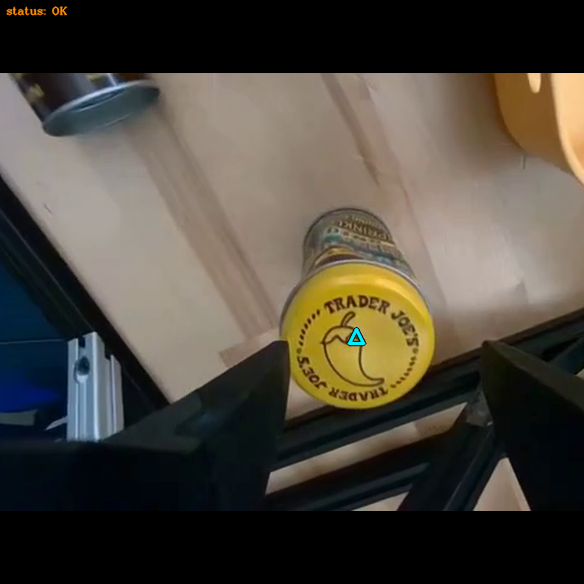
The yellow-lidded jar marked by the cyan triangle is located 1 cm from the end effector's fingertips.
